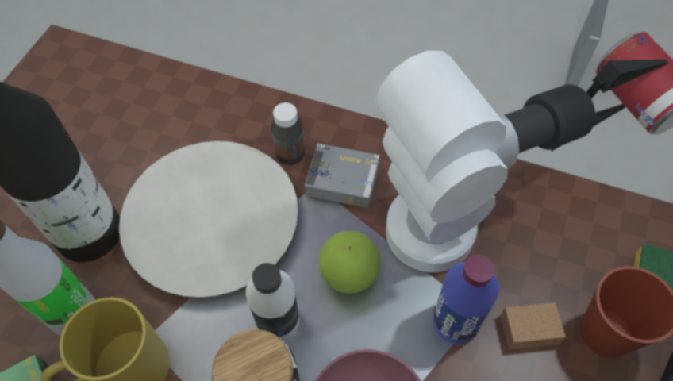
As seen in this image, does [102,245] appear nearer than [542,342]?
No

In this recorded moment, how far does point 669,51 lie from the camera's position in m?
2.23

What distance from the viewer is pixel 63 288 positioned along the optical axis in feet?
2.26

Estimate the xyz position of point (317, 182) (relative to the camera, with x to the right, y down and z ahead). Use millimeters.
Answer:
(-25, -11, 838)

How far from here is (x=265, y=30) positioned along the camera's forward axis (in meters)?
2.31

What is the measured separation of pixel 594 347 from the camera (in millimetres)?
732

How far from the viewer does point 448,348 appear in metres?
0.75

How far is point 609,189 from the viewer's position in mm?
862

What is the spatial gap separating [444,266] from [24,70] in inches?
28.11

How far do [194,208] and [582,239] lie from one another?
1.686 feet

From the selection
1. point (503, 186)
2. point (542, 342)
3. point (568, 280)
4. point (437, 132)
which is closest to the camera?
point (437, 132)

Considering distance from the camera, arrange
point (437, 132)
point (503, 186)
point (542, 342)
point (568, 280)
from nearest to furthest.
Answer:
point (437, 132) → point (542, 342) → point (568, 280) → point (503, 186)

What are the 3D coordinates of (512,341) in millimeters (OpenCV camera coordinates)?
(204, 175, 730)

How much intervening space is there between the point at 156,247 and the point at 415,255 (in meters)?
0.33

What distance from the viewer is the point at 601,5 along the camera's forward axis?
196.2 cm

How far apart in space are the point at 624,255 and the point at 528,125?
276 millimetres

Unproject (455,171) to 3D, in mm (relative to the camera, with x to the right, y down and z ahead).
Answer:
(109, -18, 574)

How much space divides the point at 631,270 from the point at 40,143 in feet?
2.10

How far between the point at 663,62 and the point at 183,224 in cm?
62.0

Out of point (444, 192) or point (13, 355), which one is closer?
point (444, 192)

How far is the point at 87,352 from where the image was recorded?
2.334ft

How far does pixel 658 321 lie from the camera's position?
2.297ft

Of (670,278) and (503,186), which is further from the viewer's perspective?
(503,186)
